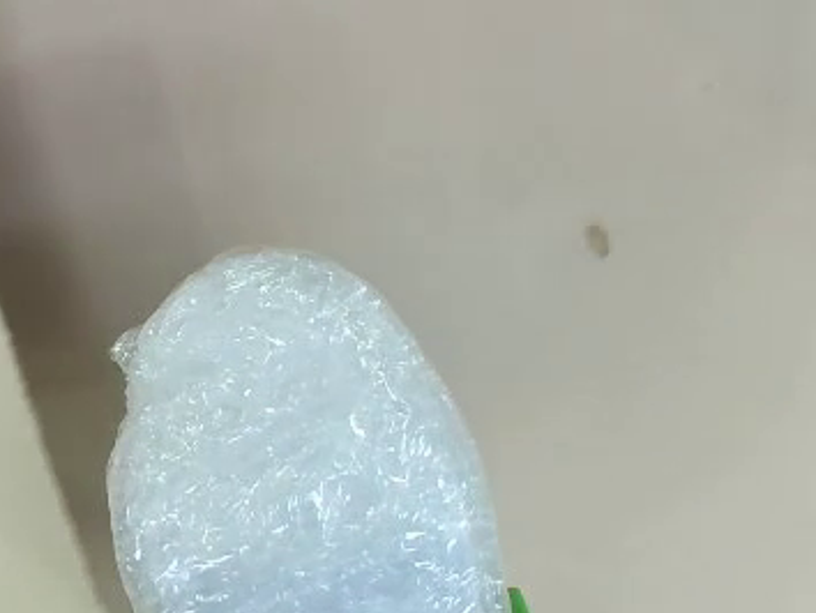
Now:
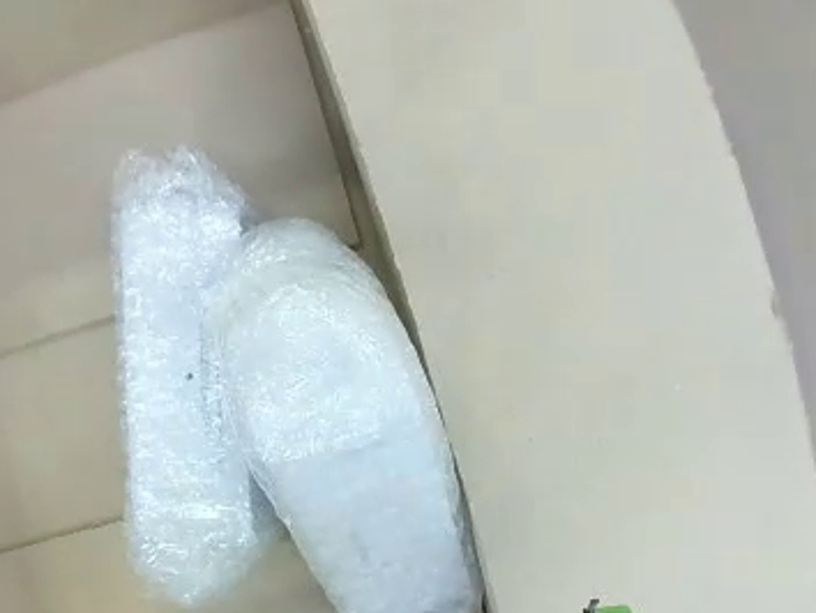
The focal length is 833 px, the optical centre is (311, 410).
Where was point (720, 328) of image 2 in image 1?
out of view
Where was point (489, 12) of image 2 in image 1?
out of view
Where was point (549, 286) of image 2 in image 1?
out of view
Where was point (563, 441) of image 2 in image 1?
out of view
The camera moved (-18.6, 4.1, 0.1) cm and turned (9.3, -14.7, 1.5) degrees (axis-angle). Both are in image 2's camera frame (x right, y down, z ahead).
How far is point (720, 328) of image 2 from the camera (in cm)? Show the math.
Same point in image 1: out of view, so can't triangulate
Depth by eye ≈ 25.1 cm
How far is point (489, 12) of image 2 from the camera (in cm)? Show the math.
Same point in image 1: out of view, so can't triangulate
Depth by eye ≈ 25.3 cm
